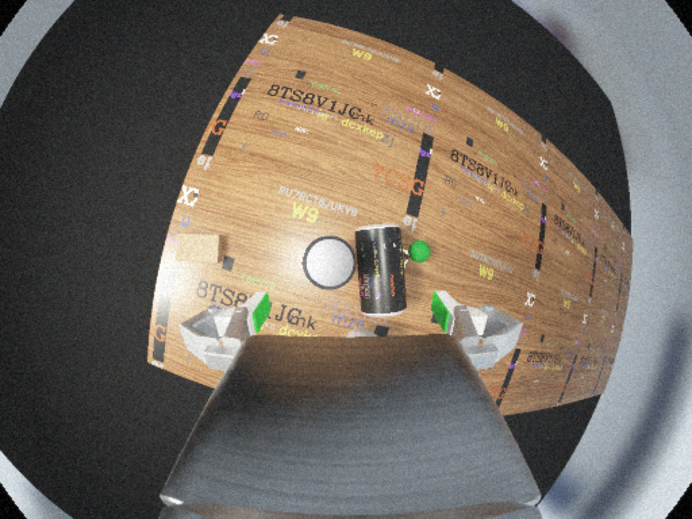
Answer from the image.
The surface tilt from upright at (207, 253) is 90 deg.
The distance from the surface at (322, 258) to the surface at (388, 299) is 126 millimeters.
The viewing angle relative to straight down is 11 deg.
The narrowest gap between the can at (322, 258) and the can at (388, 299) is 24 millimeters.
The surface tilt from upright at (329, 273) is 90 deg.
